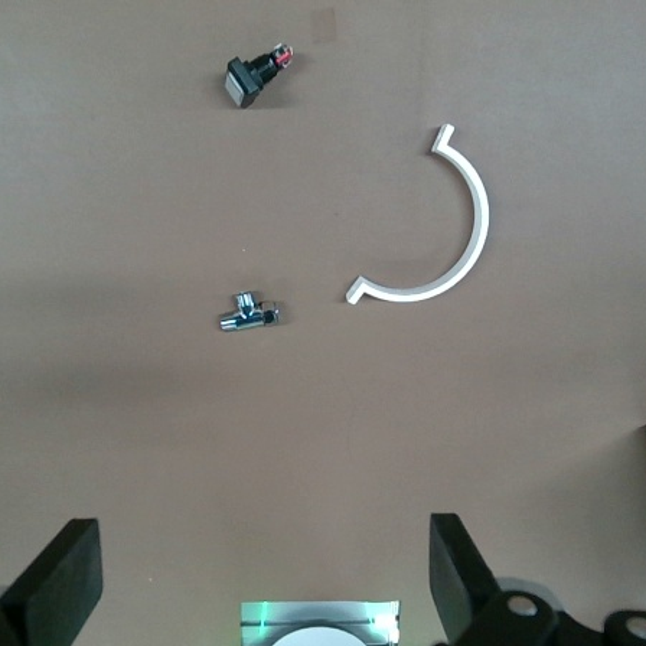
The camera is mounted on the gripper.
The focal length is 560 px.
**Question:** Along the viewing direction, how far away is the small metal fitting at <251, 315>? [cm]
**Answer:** 56.6 centimeters

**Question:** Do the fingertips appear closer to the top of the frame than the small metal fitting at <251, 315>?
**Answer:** no

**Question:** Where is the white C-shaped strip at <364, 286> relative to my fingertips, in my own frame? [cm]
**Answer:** 7.1 centimeters to the right; 5.9 centimeters up; 40.3 centimeters forward

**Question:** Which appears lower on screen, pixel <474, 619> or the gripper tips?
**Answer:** pixel <474, 619>

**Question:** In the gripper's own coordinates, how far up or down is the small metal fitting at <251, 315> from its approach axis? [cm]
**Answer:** 2.9 centimeters up

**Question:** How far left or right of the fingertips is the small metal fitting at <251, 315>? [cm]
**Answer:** 4.2 centimeters to the left

